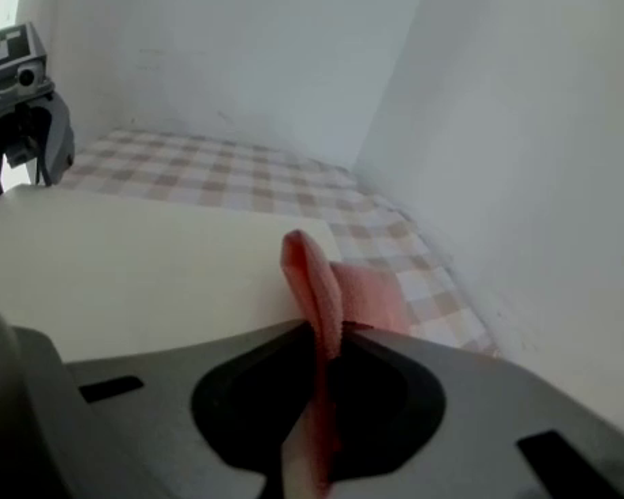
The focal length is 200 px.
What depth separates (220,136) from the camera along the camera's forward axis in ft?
1.571

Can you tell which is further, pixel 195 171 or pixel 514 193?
pixel 195 171

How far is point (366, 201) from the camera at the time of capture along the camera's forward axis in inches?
16.33

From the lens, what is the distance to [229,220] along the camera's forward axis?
0.579 feet

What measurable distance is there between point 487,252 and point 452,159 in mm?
186

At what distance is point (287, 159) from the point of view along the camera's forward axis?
47.4cm

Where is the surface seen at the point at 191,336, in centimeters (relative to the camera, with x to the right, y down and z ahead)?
(-7.0, 5.2, 11.0)

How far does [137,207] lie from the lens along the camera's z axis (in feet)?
0.488

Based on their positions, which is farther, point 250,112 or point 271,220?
point 250,112

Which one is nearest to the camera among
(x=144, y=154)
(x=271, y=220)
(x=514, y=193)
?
(x=271, y=220)

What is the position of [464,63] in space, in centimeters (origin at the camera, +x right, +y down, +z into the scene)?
(30.1, -35.7, 24.1)

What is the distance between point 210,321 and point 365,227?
0.292 metres

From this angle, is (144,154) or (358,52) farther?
(358,52)

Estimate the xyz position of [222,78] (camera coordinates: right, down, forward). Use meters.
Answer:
(-0.232, -0.413, 0.382)

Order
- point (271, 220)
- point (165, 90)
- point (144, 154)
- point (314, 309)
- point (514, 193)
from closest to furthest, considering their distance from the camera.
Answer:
point (314, 309) < point (271, 220) < point (514, 193) < point (144, 154) < point (165, 90)

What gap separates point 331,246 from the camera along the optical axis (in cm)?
19.1

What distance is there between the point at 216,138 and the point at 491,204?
62.6 cm

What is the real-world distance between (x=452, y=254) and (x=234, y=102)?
61.4 cm

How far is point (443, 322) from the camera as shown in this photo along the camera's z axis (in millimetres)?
239

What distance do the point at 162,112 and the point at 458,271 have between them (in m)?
0.770

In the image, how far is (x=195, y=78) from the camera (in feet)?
1.192

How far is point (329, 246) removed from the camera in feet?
0.626

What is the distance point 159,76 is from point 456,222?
2.455 feet
